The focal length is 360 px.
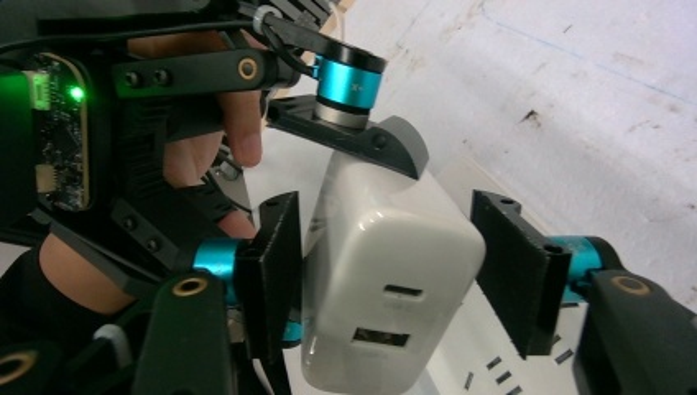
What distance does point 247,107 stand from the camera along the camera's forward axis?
0.471ft

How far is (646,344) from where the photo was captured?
0.062 metres

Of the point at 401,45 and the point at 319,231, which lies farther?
the point at 401,45

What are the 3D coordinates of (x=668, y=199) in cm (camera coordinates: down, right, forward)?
(0.1, 13.7, 15.2)

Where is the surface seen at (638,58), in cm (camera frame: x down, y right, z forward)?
(-7.0, 14.7, 18.0)

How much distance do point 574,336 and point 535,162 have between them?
0.099 metres

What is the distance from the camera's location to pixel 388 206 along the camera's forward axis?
53 mm

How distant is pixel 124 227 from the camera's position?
0.093 meters

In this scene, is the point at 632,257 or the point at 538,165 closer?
the point at 632,257

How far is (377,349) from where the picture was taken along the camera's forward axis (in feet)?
0.204

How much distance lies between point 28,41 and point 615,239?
21.6cm

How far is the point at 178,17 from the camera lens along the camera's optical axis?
0.081 meters

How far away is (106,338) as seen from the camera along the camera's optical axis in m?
0.071

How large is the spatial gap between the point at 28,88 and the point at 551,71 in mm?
240

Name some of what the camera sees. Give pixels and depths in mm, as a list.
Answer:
- bare circuit board (56, 140): 87 mm

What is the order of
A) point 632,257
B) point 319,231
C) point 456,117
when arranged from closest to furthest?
point 319,231 → point 632,257 → point 456,117

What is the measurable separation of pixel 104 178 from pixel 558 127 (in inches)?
8.31

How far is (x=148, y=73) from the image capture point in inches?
3.22
